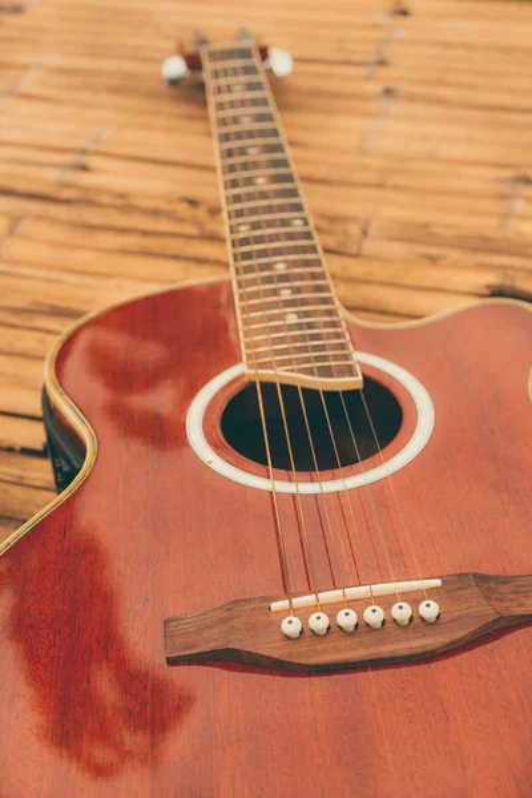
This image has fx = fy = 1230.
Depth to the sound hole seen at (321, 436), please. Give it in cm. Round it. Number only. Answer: 74
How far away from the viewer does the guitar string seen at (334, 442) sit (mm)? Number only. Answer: 667
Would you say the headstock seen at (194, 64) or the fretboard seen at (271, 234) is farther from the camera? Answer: headstock
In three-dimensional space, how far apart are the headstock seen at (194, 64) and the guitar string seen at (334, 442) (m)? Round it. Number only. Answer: 0.51
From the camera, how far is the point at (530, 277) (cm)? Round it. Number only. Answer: 88
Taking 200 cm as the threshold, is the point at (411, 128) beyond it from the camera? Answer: no
